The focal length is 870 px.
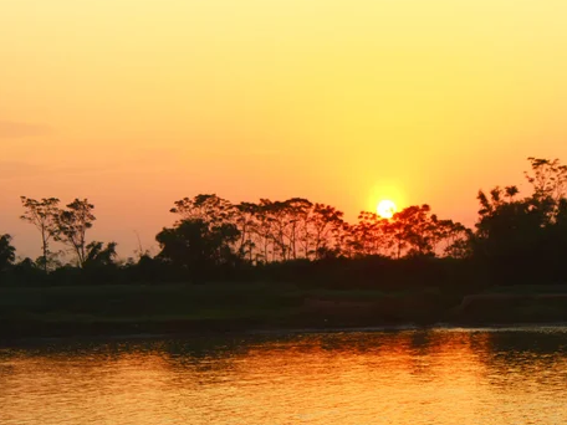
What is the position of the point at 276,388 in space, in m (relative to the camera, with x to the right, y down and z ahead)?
(-0.40, 10.21, 50.11)

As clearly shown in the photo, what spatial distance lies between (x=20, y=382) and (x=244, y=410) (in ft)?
67.8

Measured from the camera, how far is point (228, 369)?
5983 cm

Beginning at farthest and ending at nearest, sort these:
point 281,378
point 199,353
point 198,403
point 199,353 > point 281,378 > point 198,403

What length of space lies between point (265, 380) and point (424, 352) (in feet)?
61.9

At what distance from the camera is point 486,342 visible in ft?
246

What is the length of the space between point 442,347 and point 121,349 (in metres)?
28.7

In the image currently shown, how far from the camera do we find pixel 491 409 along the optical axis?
135ft

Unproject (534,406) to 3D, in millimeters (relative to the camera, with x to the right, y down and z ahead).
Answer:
(11838, 9203, 41001)

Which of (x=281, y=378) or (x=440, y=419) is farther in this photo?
(x=281, y=378)

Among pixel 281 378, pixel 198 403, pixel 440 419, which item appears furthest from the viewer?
pixel 281 378

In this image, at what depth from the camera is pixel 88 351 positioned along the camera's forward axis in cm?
7775

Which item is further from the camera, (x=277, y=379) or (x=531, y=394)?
(x=277, y=379)

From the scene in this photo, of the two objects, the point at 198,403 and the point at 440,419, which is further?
the point at 198,403

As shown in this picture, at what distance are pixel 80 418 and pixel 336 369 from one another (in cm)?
2070

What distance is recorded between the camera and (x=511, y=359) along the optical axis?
60.7 metres

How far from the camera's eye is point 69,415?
43129 mm

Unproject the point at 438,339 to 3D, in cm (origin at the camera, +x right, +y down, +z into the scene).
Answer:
(1411, 1164, 7907)

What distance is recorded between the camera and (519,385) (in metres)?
48.1

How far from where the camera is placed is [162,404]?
4626 centimetres

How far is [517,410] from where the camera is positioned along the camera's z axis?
4042cm

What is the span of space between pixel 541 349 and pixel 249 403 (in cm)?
3064

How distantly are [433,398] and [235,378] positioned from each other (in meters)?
14.6
